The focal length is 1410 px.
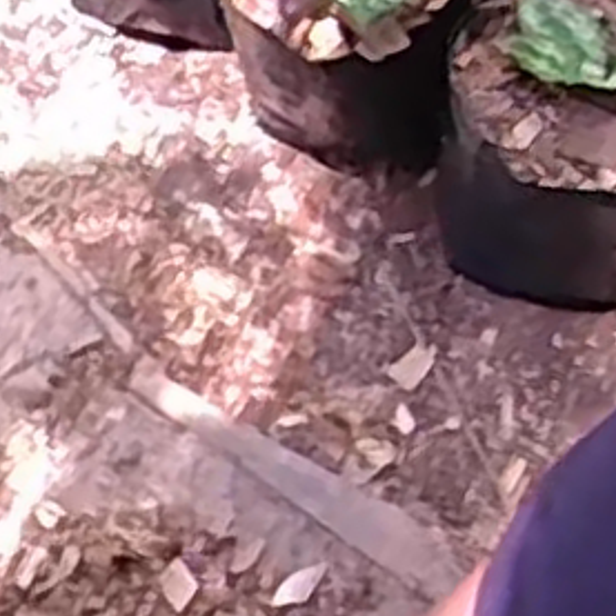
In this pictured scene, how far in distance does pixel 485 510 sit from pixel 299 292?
0.174m

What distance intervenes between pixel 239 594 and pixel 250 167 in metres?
0.270

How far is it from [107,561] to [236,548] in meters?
0.070

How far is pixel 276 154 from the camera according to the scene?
0.896 m

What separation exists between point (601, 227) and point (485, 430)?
13.8 cm

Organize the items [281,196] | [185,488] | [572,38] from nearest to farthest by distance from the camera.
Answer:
[572,38] → [185,488] → [281,196]

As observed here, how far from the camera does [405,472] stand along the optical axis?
0.826 m

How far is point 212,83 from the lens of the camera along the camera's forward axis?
915 millimetres

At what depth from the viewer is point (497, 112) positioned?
2.417ft

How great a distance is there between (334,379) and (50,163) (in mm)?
229

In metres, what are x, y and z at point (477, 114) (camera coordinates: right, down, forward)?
(0.090, -0.103, 0.745)

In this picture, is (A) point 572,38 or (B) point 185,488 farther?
(B) point 185,488

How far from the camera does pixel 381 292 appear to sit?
34.15 inches

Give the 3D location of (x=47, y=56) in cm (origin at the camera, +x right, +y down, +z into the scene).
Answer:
(-17.1, -16.5, 93.2)

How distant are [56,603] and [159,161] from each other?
11.20 inches

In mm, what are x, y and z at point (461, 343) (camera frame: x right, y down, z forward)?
(93, 22, 854)

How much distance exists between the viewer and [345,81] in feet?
2.555

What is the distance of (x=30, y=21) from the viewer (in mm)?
944

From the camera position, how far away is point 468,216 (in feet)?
2.650

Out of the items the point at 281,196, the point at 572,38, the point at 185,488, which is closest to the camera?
the point at 572,38

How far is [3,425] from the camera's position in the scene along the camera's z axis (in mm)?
815
